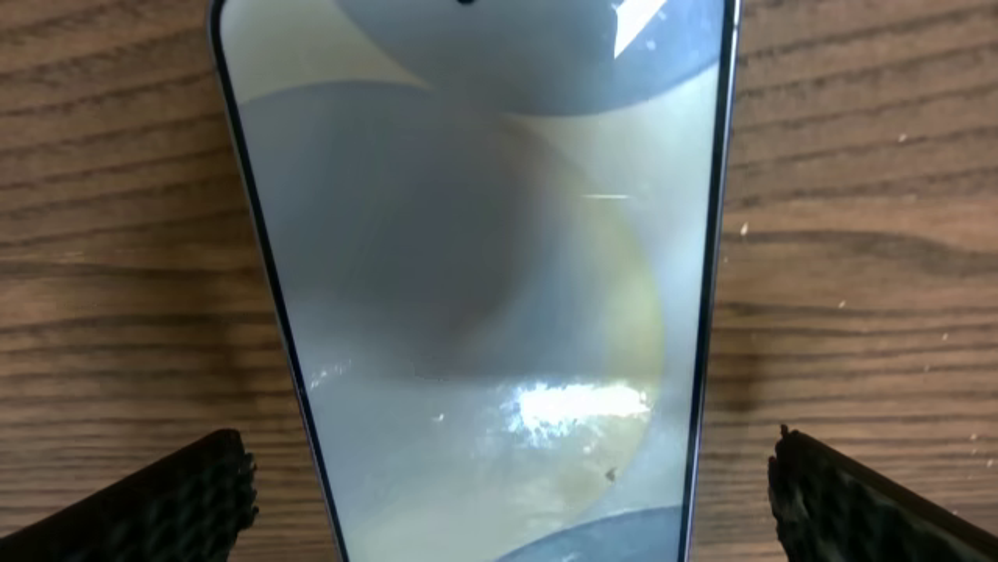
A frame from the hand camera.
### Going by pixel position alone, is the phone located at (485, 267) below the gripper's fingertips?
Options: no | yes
no

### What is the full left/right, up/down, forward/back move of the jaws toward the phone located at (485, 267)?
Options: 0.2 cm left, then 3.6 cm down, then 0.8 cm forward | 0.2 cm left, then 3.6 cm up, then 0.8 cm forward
0.2 cm left, then 3.6 cm up, then 0.8 cm forward

